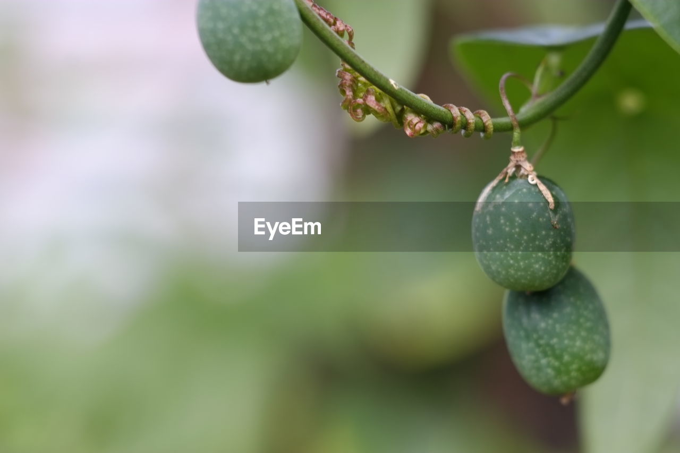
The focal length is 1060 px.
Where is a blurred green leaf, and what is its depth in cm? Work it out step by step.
Position in the image: (542, 35)
Endpoints: (453, 41), (649, 26)
Apparent size = √((649 - 453)² + (41 - 26)²) = 197 px
True size ≈ 2.6 cm
Depth = focal length · true size / apparent size = 1060 · 2.6 / 197 = 14.0 cm
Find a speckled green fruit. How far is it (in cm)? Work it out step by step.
Position in the image: (558, 335)
Endpoints: (553, 286), (563, 394)
Apparent size = √((563 - 553)² + (394 - 286)²) = 108 px
True size ≈ 1.3 cm
Depth = focal length · true size / apparent size = 1060 · 1.3 / 108 = 12.8 cm
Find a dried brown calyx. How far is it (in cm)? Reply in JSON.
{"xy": [519, 171], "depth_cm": 11.8}
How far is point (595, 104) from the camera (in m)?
0.153
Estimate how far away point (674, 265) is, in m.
0.151
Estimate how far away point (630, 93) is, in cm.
14.9
